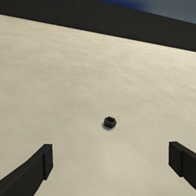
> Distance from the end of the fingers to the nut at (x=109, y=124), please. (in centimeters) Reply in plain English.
Straight-line range from the fingertips to the nut at (x=109, y=124): 11.7 centimeters.
